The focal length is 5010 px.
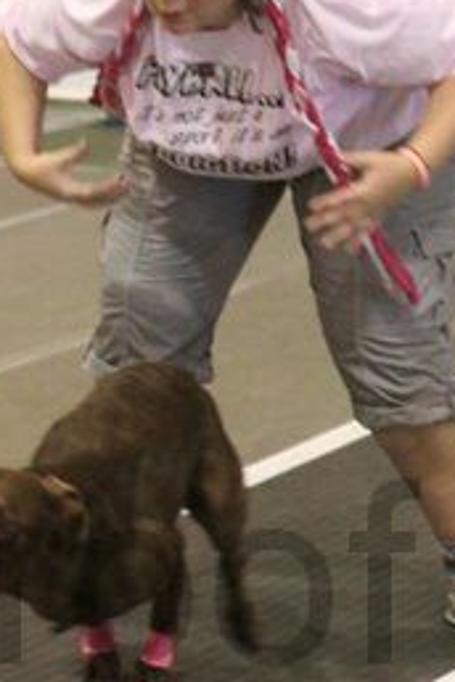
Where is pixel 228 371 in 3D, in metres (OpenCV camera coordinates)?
(0.00, 0.07, 11.14)

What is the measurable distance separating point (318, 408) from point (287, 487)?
1.06 m

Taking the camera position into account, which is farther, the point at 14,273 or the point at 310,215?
the point at 14,273

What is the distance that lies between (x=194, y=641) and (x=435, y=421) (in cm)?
58

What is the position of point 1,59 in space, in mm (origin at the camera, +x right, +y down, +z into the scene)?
(-344, -428, 7601)

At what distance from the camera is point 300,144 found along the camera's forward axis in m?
7.44

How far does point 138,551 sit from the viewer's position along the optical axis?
23.6 feet

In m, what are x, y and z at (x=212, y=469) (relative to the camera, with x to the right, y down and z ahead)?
(-0.02, 0.20, 7.63)

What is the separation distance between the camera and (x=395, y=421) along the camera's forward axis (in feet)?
25.9

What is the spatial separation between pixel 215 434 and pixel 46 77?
60 centimetres

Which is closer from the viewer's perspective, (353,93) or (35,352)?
(353,93)

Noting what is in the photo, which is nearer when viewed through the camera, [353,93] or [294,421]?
[353,93]

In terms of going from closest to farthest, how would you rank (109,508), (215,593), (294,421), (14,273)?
(109,508)
(215,593)
(294,421)
(14,273)

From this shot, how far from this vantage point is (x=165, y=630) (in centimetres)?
761

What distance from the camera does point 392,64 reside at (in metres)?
7.30

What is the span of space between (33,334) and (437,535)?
376cm

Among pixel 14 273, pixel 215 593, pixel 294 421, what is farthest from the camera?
pixel 14 273

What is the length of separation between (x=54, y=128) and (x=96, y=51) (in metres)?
9.44

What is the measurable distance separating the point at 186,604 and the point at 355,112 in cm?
114

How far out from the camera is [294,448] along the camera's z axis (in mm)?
10099

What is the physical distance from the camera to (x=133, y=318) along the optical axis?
7.83 meters

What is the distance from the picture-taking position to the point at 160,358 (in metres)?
7.82

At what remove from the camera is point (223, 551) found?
776 centimetres
